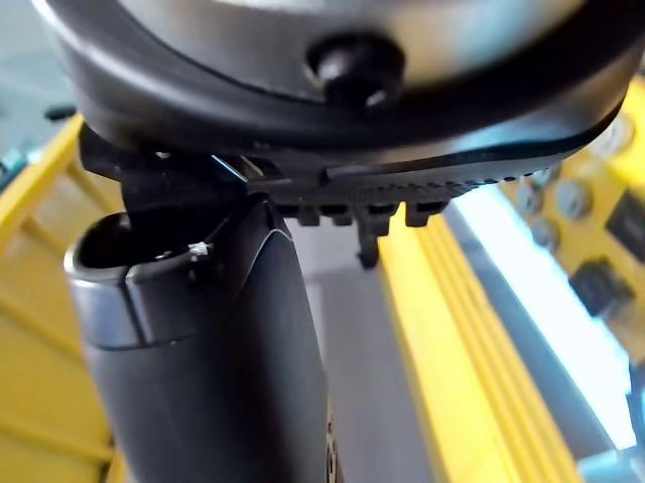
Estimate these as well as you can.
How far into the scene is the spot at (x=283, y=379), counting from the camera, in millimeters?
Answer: ~67 mm
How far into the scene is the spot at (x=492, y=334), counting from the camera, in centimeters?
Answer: ~23.6 cm
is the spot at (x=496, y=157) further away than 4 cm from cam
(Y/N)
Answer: Y
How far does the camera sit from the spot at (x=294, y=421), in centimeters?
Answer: ~7.1 cm
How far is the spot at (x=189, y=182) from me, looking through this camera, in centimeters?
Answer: ~6.7 cm
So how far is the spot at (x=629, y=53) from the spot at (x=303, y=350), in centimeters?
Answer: ~8.6 cm
